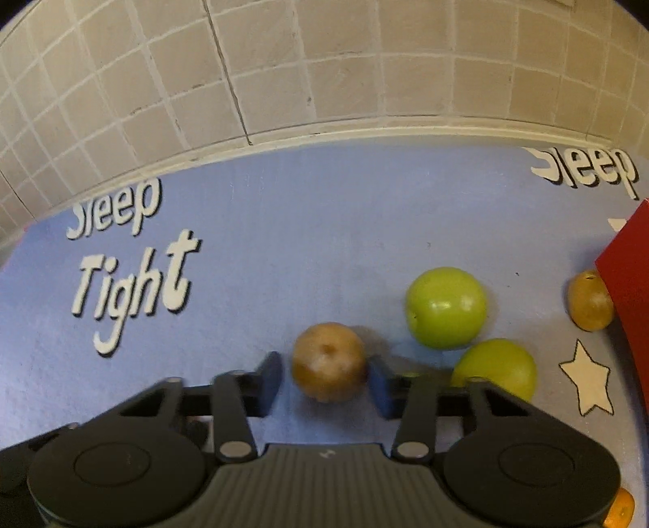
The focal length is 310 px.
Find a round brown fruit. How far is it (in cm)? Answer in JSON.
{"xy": [328, 361], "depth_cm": 13.0}
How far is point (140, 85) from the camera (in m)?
0.224
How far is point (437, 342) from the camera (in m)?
0.160
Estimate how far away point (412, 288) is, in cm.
16.8
